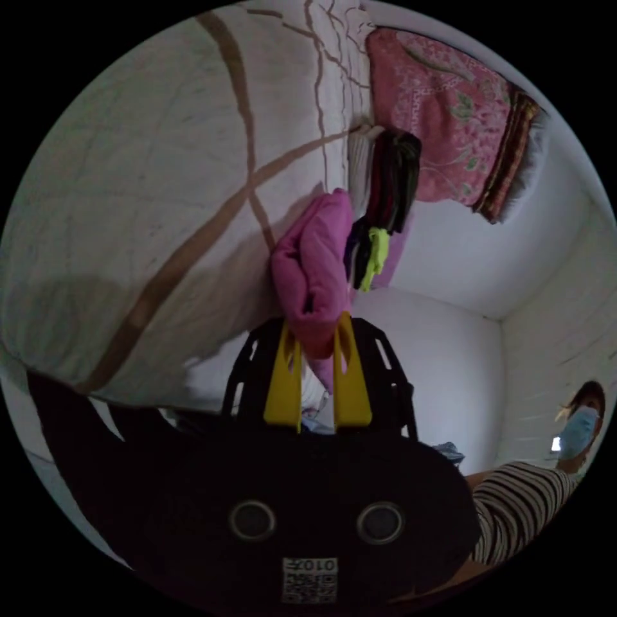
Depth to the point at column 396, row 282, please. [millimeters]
Depth: 2237mm.

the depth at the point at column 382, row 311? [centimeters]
Around 222cm.

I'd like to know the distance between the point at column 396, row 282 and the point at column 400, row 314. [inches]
17in or so.

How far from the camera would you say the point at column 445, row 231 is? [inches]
The depth is 54in.

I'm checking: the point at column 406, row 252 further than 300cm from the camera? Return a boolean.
False

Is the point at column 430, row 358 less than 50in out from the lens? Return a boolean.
False

